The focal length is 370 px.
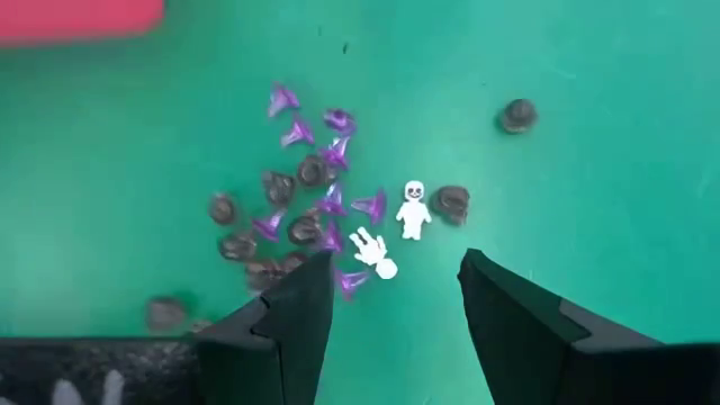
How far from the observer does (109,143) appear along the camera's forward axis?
238mm

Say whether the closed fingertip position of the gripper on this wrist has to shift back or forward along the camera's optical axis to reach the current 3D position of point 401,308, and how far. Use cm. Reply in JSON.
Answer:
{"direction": "forward", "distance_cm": 11.1}

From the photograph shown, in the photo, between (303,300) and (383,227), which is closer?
(303,300)

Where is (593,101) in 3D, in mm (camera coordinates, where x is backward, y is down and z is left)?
(-235, -67, -152)

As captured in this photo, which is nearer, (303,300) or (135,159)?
(303,300)

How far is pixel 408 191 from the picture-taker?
0.226 metres

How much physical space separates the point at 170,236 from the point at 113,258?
0.039 meters

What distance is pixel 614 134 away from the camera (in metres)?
0.232

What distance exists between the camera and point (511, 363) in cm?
7.4

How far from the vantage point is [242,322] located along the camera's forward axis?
0.064 m

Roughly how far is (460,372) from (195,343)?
21.3cm

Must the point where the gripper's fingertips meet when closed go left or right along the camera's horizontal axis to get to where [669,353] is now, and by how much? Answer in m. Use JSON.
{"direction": "right", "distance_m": 0.024}

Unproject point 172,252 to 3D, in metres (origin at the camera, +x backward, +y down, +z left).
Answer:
(-0.228, 0.030, 0.117)

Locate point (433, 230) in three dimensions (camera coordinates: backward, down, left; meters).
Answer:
(-0.226, 0.016, -0.046)

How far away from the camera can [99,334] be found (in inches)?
8.70

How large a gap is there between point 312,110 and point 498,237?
0.469ft

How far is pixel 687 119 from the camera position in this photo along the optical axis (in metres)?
0.233

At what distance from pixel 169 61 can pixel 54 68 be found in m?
0.079

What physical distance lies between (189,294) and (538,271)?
0.215 m

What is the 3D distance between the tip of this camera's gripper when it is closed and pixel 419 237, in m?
0.116

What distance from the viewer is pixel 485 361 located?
0.087 meters

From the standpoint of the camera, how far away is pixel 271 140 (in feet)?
0.773

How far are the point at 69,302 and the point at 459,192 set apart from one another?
0.822 ft

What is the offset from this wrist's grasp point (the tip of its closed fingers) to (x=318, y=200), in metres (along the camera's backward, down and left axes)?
(-0.118, -0.021, 0.036)
